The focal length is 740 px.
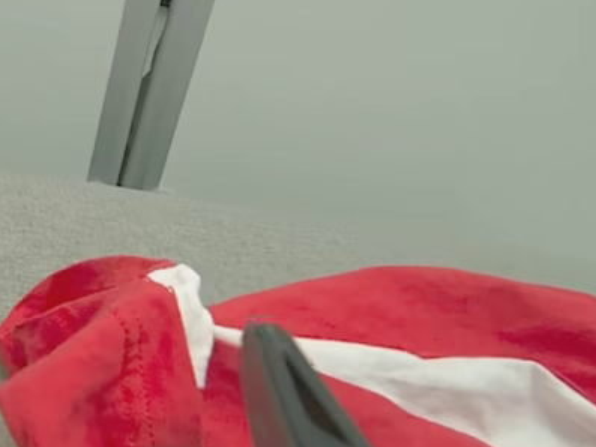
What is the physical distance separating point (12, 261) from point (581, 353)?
8.85 inches

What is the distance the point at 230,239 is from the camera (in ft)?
1.336

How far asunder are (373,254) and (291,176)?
0.370 m

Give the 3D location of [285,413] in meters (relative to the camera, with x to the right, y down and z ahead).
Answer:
(-0.001, 0.022, 0.088)

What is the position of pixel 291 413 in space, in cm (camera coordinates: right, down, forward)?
(0.0, 2.2, 8.8)

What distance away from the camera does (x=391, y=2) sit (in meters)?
0.761

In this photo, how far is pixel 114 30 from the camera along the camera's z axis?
2.204 feet

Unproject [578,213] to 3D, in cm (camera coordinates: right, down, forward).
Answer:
(31.1, -0.6, 97.5)

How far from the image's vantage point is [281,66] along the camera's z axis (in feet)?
2.460

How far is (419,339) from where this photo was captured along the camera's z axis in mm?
273

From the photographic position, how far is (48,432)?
0.150 meters

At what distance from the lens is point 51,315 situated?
218 millimetres

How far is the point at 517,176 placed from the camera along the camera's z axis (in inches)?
36.05

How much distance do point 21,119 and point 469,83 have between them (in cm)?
45.1

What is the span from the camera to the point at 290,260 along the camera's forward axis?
16.01 inches
